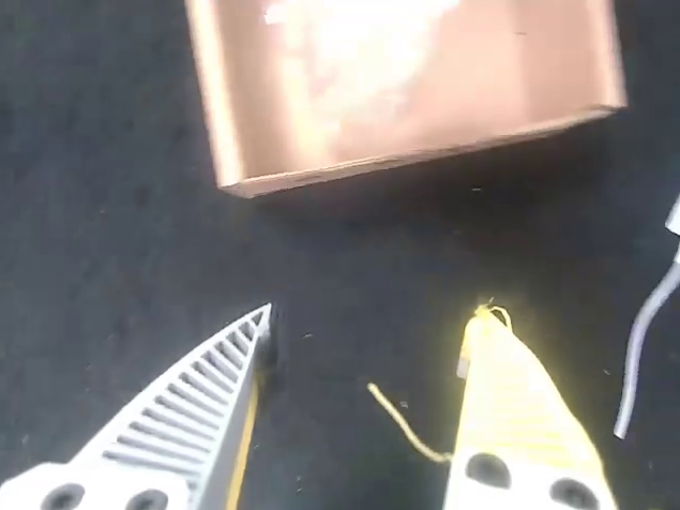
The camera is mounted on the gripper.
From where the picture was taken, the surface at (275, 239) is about 0.234 meters away.
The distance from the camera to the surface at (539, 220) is 0.243 meters.
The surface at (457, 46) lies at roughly 0.238 meters from the camera.
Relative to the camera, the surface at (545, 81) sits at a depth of 0.235 meters.
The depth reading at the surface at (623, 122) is 0.244 meters.
